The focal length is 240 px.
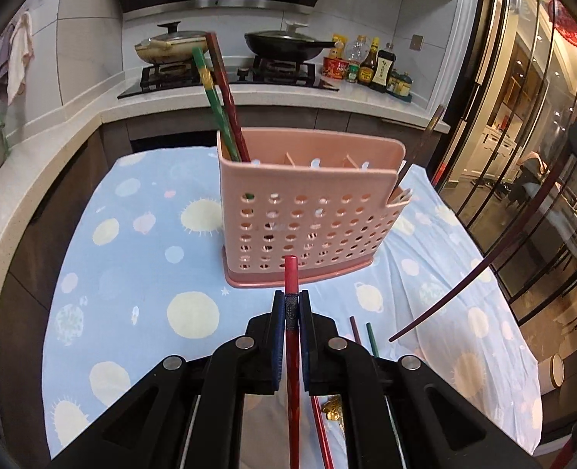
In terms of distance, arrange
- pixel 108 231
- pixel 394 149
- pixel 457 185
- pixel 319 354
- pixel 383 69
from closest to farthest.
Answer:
pixel 319 354
pixel 394 149
pixel 108 231
pixel 383 69
pixel 457 185

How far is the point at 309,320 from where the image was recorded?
0.091 meters

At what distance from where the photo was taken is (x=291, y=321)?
0.110 metres

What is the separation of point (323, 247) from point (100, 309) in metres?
0.251

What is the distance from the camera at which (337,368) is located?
0.069m

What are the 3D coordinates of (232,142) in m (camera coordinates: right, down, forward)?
(-0.044, -0.073, 0.176)

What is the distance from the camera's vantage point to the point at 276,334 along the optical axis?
0.085 metres

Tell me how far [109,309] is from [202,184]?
0.228 m

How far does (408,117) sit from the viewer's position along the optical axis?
74.1cm

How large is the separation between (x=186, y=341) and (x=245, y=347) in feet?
0.510

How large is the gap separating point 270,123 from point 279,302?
0.677 m

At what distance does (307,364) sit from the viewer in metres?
0.071

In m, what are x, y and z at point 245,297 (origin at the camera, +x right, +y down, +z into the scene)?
(-0.044, 0.066, 0.237)

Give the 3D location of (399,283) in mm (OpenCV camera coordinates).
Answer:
(142, 63, 276)

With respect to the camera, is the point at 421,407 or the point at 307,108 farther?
the point at 307,108

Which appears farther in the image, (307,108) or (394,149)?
(307,108)

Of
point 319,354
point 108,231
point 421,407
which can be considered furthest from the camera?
point 108,231

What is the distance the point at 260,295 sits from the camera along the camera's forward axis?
9.51 inches

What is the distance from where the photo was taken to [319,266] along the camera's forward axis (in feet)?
0.824

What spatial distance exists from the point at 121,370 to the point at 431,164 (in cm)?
129.3

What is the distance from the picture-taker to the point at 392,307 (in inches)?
9.92

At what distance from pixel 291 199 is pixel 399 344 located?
19.6 cm

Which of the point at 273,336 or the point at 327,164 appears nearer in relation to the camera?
the point at 273,336
